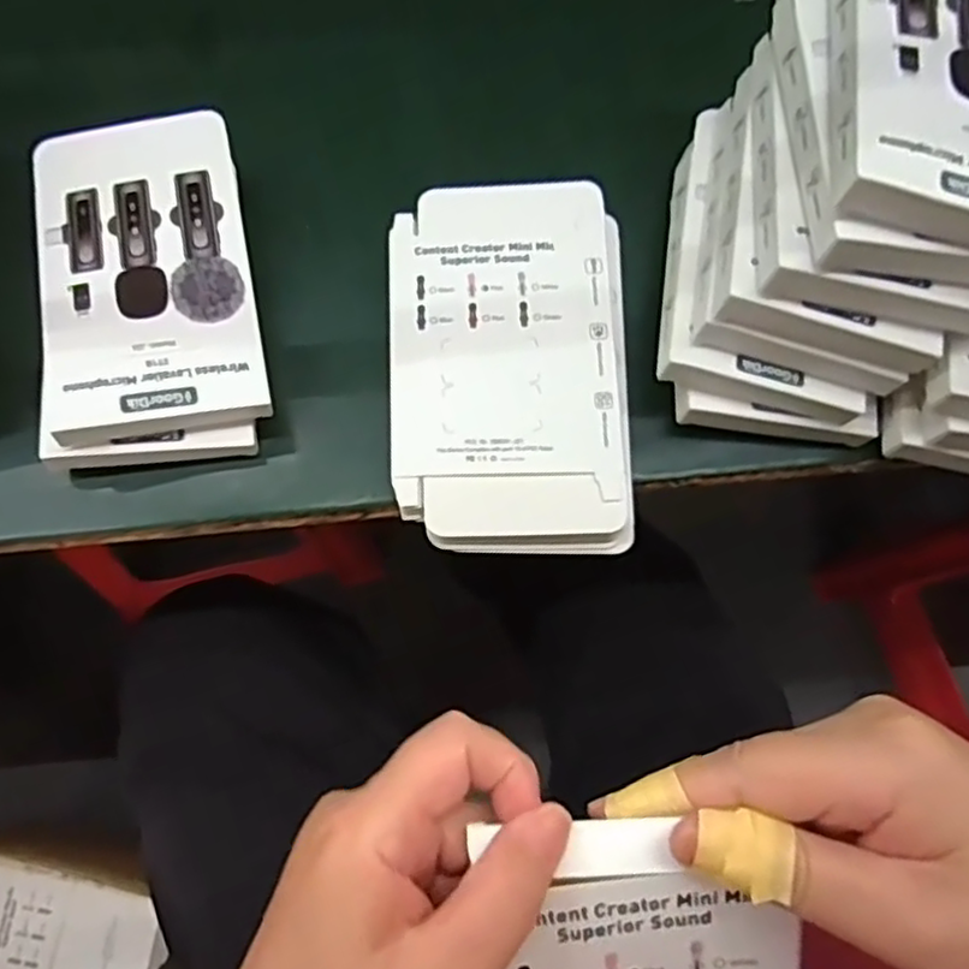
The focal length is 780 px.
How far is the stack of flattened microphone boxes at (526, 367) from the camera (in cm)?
40.9
